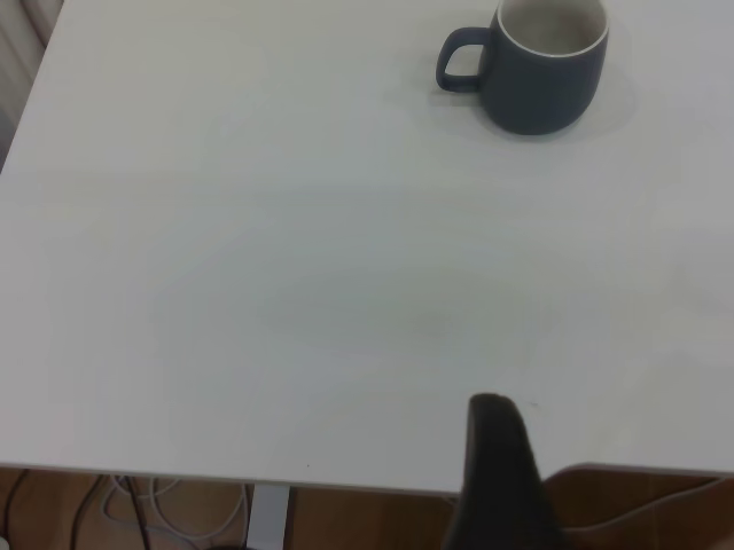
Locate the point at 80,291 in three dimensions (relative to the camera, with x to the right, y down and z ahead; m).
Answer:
(-0.210, 0.006, 0.505)

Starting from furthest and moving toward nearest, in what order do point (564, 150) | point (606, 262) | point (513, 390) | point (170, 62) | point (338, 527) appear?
point (338, 527) > point (170, 62) > point (564, 150) > point (606, 262) > point (513, 390)

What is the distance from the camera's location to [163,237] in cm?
52.3

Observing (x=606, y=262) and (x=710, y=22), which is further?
(x=710, y=22)

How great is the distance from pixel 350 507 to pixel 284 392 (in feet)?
2.835

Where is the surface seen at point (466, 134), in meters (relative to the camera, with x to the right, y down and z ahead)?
(0.072, -0.118, 0.559)

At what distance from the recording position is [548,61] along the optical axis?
49.1 cm

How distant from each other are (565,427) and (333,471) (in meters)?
0.153

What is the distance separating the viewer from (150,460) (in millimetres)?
454

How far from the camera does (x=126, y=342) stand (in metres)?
0.488

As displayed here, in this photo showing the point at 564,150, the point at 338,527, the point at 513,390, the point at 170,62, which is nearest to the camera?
the point at 513,390

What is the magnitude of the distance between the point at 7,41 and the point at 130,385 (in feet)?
1.356

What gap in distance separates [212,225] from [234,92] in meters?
0.126

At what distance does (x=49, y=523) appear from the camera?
1.330 meters

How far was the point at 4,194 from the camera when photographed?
1.781 feet

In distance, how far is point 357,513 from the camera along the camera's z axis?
4.141 ft

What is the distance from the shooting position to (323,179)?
1.781 ft

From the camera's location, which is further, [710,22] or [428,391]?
[710,22]

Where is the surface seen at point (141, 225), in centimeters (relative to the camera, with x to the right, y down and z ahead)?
(-17.4, -4.4, 52.7)

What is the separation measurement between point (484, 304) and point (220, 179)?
0.224 meters

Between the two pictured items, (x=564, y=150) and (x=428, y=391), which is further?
(x=564, y=150)

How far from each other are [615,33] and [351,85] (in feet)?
0.753

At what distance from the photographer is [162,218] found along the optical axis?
53.0 cm
